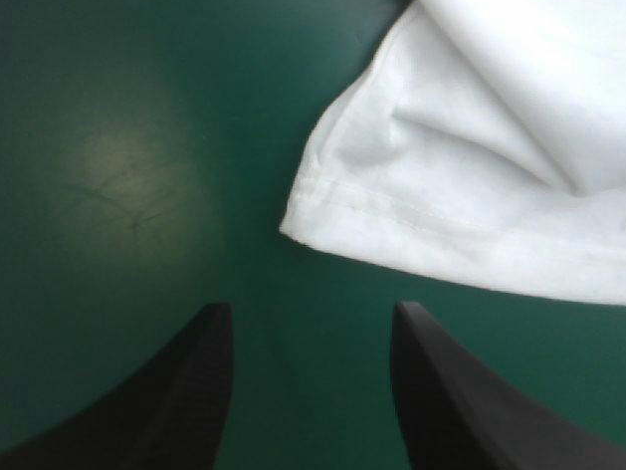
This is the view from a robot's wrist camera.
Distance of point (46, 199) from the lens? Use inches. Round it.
Approximately 7 inches
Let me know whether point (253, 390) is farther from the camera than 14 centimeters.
Yes
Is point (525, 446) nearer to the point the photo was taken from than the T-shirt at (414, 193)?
Yes
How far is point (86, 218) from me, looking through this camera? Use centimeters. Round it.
Approximately 17 centimeters
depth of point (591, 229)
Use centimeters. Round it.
Approximately 17 centimeters
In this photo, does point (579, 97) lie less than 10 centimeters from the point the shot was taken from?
No
